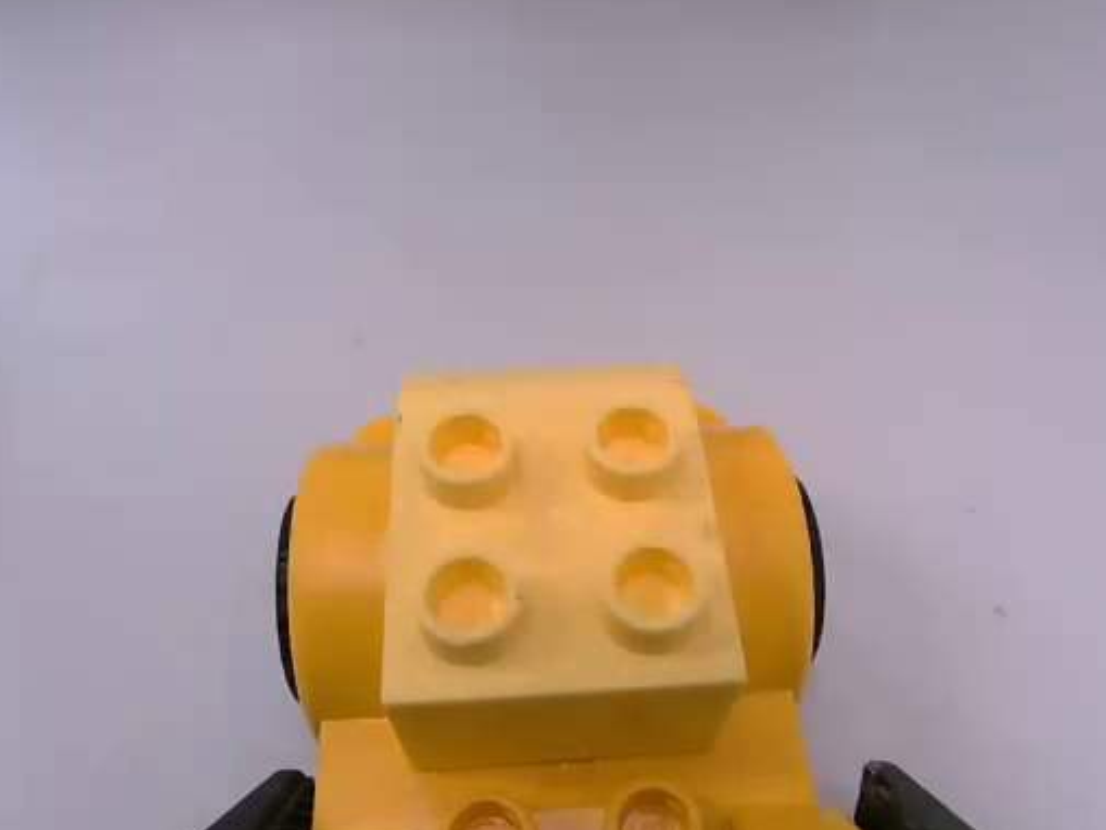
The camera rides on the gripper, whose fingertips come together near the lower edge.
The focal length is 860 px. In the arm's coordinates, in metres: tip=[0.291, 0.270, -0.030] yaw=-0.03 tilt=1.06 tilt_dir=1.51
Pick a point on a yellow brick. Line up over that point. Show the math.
Yellow brick: pixel (559, 615)
Spot straight below the gripper: (584, 817)
Gap right in the picture ~ -0.002 m
Gap up in the picture ~ 0.010 m
Picture right, in the arm's axes = (cos(yaw), sin(yaw)) = (cos(-0.03), sin(-0.03)) = (1.000, -0.030)
Picture up, in the arm's axes = (-sin(yaw), cos(yaw)) = (0.030, 1.000)
Move = gap right * picture right + gap up * picture up = -0.002 * (1.000, -0.030) + 0.010 * (0.030, 1.000) = (-0.002, 0.010) m
Goal = tip + move = (0.291, 0.270) + (-0.002, 0.010) = (0.289, 0.280) m
Length of the move = sqrt((-0.002)**2 + 0.010**2) = 0.010 m
Lined up before the move (within 0.02 m)? 0.010 < 0.02, so yes
